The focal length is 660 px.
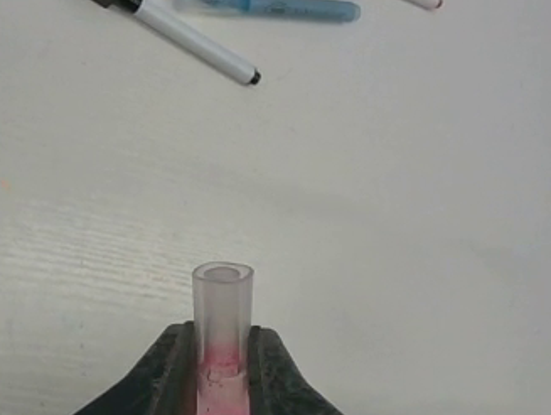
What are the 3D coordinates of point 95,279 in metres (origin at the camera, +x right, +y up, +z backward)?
(-0.078, -0.031, -0.280)

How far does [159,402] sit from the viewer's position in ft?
0.310

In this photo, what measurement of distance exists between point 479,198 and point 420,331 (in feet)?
0.351

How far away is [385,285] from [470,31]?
0.193 meters

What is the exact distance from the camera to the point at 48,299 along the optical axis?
0.874 ft

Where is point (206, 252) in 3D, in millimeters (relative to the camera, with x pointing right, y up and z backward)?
(-33, -22, -316)

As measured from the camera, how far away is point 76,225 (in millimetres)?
278

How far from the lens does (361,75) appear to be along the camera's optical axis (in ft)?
1.292

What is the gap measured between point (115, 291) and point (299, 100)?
147 millimetres

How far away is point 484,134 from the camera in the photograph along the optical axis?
464 mm

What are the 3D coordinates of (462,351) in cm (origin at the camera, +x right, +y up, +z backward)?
(12.2, -9.4, -42.8)

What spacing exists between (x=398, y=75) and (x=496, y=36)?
112mm

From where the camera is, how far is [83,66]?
0.288 metres

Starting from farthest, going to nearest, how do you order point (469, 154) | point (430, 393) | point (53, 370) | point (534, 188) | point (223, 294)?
point (534, 188)
point (469, 154)
point (430, 393)
point (53, 370)
point (223, 294)

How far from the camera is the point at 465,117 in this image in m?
0.452

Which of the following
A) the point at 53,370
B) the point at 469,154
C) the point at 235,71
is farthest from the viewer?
the point at 469,154

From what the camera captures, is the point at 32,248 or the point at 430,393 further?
the point at 430,393

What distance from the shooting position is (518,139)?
488 millimetres

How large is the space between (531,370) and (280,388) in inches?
16.84

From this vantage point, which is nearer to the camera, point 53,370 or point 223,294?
point 223,294

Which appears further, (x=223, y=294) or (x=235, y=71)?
(x=235, y=71)

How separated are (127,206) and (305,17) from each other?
0.497ft

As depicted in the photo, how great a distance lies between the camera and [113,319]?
28.3 centimetres
